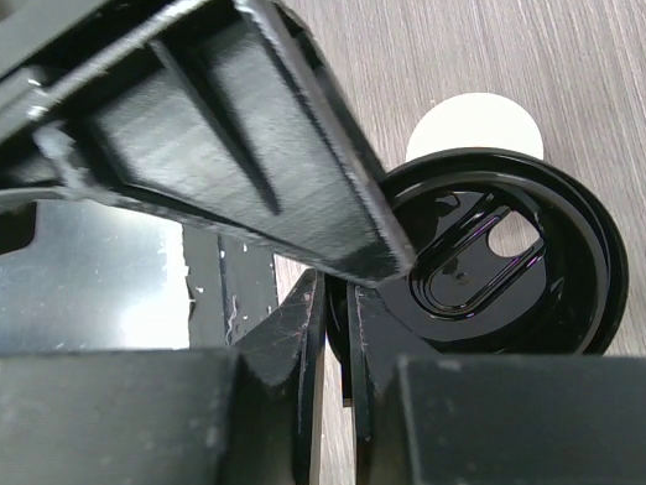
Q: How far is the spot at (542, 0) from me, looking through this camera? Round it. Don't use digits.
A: thirty-nine centimetres
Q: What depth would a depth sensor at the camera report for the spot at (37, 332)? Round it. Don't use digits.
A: fifty-nine centimetres
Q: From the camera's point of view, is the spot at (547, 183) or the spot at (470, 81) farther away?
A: the spot at (470, 81)
